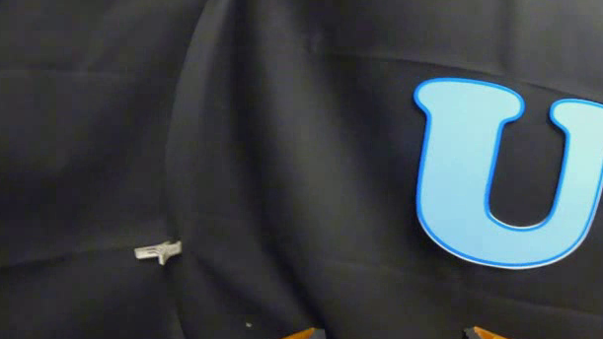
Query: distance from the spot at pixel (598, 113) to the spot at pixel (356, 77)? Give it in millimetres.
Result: about 369mm
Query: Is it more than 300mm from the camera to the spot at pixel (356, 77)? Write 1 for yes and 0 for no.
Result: 1
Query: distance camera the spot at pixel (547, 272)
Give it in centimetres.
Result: about 31.2cm
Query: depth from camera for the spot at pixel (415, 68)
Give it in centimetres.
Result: about 42.5cm
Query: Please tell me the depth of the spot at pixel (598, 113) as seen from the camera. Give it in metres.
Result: about 0.277m
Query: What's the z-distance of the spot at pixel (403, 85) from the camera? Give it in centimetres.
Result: about 43.6cm
